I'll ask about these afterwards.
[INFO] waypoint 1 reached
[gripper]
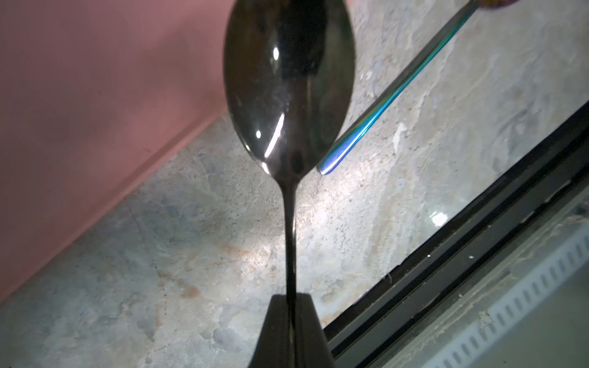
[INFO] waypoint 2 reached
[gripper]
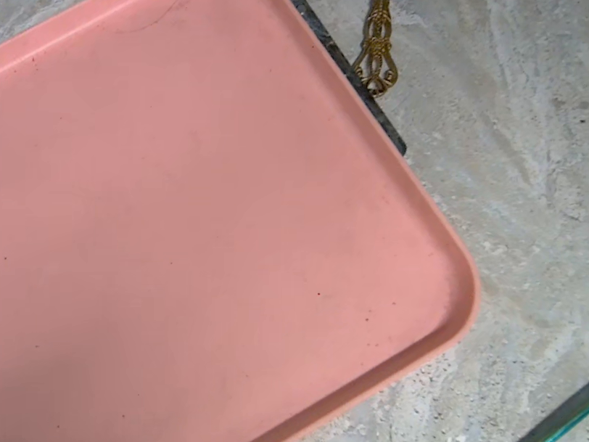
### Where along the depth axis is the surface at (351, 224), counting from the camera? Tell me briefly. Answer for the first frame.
Estimated at 15.9 cm.

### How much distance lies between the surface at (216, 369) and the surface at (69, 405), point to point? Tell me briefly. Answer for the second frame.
Roughly 7.8 cm.

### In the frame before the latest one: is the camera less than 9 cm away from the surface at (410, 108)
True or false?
false

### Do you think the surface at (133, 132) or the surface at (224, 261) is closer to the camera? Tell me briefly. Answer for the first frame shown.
The surface at (133, 132) is closest.

